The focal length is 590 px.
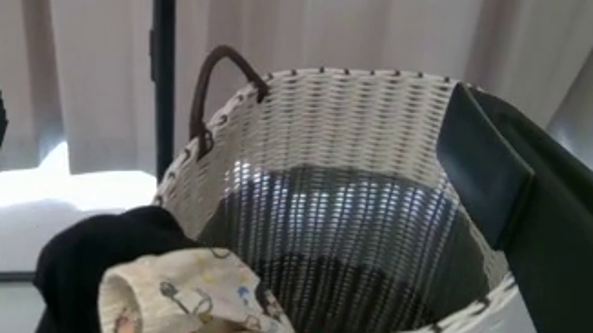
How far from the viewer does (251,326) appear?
383 millimetres

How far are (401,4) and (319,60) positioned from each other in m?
0.17

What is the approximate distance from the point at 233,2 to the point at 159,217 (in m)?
0.66

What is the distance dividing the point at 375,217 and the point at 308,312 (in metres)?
0.18

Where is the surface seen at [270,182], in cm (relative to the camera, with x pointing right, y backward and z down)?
(-3.6, -77.3, 2.0)

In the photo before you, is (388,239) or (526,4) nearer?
(388,239)

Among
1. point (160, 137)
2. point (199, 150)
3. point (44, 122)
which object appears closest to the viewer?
point (199, 150)

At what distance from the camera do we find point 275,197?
0.79 meters

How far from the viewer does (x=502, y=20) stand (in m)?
1.16

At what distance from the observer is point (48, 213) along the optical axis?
1046 millimetres

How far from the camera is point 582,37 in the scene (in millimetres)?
1219

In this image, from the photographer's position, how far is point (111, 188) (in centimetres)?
112.3

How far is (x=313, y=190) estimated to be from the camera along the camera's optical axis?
0.82 metres

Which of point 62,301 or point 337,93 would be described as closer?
point 62,301

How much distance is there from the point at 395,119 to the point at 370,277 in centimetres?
24.4

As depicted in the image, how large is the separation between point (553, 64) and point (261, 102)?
78.6 cm

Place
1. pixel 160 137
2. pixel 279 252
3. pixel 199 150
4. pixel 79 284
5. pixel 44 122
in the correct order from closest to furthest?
pixel 79 284 → pixel 199 150 → pixel 160 137 → pixel 279 252 → pixel 44 122

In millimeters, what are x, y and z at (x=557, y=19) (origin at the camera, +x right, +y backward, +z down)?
(477, -1181, -278)

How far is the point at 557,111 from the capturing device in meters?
1.38

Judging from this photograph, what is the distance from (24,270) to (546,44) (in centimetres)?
104.8

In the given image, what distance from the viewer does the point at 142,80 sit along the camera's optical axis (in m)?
1.07

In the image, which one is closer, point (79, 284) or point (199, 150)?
point (79, 284)

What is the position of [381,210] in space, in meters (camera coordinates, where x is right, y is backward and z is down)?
(0.110, -0.841, 0.057)
